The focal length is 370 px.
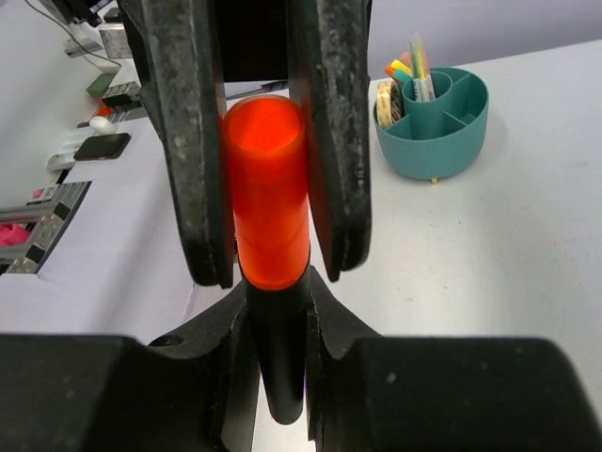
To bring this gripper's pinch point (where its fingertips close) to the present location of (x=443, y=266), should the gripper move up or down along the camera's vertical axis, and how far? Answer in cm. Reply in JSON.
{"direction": "down", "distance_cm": 2.7}

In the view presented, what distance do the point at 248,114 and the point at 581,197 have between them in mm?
524

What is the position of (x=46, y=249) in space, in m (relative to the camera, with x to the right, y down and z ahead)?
(-0.527, 0.036, 0.753)

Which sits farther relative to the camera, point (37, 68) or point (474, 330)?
point (37, 68)

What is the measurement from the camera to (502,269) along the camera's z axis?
0.43 m

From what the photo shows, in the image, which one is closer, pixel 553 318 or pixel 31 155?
pixel 553 318

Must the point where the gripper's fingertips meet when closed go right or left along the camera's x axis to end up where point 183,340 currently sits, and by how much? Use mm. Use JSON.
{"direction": "left", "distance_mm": 17}

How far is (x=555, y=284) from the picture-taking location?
40.6 centimetres

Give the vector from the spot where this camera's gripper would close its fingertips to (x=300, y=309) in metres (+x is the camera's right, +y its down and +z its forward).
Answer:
(0.006, 0.004, -0.052)

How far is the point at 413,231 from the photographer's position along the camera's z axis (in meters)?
0.50

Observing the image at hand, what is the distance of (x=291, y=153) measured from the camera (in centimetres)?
6.5

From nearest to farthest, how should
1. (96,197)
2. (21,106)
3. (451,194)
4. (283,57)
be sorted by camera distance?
(283,57), (451,194), (96,197), (21,106)

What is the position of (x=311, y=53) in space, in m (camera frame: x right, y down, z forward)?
(0.002, -0.027, 0.055)

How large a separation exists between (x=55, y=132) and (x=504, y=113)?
8.556ft

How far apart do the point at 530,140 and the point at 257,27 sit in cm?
54.1

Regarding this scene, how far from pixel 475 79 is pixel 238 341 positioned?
0.54 m

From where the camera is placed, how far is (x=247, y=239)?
80 millimetres

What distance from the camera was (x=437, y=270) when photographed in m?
0.46

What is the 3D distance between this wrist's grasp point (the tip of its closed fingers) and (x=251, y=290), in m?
0.06

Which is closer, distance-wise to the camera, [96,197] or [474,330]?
[474,330]

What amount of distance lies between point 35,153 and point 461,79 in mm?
2527

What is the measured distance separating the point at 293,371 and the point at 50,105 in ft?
9.17

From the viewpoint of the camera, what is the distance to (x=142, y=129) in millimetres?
911

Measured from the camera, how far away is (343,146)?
0.06 m

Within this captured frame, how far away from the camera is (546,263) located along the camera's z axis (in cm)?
42.2

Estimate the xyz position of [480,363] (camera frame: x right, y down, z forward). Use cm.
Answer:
(1.6, 1.2, 3.3)

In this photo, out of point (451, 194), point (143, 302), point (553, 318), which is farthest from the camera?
point (143, 302)
